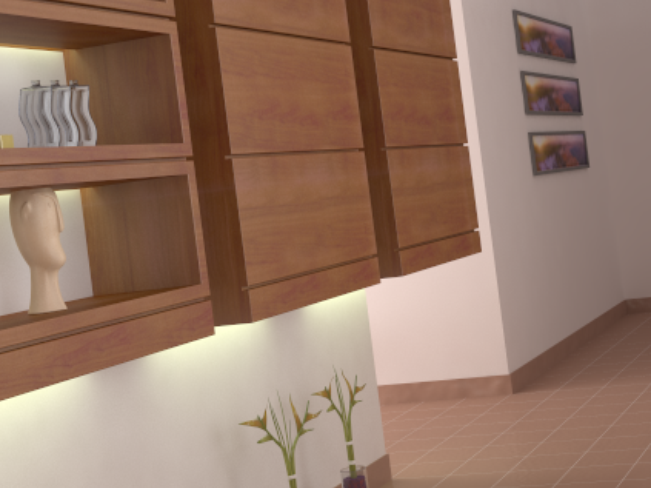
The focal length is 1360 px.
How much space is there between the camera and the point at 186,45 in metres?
3.58

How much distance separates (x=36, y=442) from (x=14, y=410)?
0.11 meters

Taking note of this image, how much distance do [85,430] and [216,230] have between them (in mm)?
586

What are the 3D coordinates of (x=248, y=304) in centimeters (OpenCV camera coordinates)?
(-19, 15, 357)

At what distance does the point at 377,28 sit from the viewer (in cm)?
460

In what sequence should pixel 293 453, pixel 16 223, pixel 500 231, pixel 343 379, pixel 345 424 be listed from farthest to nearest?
pixel 500 231 > pixel 343 379 > pixel 345 424 > pixel 293 453 > pixel 16 223

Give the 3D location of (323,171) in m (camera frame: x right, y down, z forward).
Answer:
(0.00, -0.21, 4.07)

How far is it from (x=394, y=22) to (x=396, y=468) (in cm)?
179

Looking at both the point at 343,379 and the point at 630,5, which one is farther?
the point at 630,5

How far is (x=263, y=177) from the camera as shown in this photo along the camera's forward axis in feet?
12.2

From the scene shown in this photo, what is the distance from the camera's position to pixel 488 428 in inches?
235

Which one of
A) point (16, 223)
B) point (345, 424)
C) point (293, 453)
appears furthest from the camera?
point (345, 424)

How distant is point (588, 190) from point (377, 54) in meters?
4.58

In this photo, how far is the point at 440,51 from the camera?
519cm

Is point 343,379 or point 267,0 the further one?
point 343,379

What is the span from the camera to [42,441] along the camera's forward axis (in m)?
3.36

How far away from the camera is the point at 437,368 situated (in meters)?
6.95

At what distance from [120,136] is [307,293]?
30.1 inches

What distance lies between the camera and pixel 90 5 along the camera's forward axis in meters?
3.04

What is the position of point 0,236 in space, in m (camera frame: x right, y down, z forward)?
(-0.72, -0.02, 3.17)

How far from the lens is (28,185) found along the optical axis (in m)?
2.77

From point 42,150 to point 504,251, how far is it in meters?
4.39
